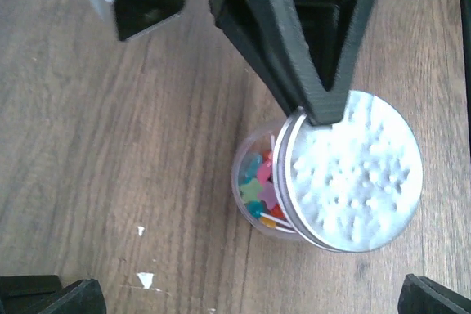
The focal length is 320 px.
### What lateral offset do the fingertips have to make up to be aligned with the round silver lid (cm)? Leave out the unit. Count right as positive.
+4.8

### How far ahead along the tool axis is the round silver lid from the TCP (cm)? Leave out the unit.
7.2

### Up or down, and how much, to bring the fingers in line with the round silver lid in the wrist camera picture (cm)? Leave out the unit. Count up as positive.
+0.8

